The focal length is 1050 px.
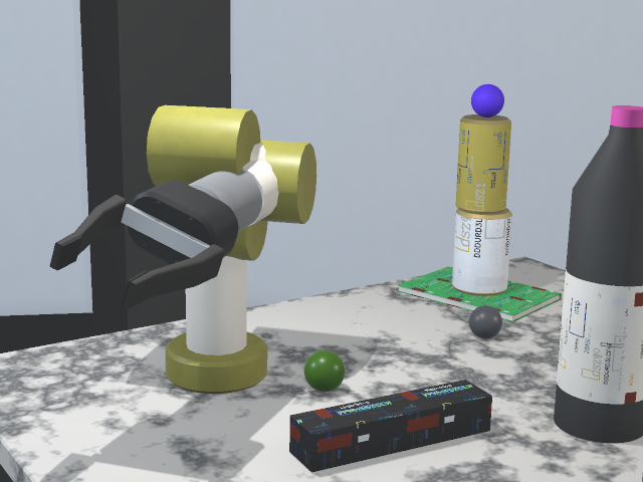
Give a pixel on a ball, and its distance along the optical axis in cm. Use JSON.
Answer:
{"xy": [487, 100], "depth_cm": 133.1}

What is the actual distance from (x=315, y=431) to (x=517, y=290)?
572mm

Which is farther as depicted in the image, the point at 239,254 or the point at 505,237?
the point at 505,237

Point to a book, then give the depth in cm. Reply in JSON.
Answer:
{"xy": [506, 301], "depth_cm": 136.2}

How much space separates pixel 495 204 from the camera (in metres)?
1.355

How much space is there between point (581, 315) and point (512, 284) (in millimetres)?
465

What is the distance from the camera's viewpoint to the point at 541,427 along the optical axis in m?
1.018

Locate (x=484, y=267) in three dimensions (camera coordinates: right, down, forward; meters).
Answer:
(0.214, 0.035, 1.369)

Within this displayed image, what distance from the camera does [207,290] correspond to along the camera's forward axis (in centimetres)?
107.3

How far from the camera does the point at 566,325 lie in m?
0.992

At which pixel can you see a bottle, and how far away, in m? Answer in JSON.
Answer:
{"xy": [605, 292], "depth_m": 0.951}

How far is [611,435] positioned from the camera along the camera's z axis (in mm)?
984

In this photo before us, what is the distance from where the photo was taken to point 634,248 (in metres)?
0.937

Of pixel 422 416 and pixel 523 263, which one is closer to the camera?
pixel 422 416

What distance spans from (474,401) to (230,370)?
254 millimetres

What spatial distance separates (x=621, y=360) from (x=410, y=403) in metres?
0.198

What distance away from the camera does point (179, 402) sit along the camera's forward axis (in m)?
1.060

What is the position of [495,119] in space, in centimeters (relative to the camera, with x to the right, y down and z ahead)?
(22.3, -15.5, 133.6)

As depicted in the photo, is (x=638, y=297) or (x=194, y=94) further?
(x=194, y=94)

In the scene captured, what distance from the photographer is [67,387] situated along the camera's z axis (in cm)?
109.2
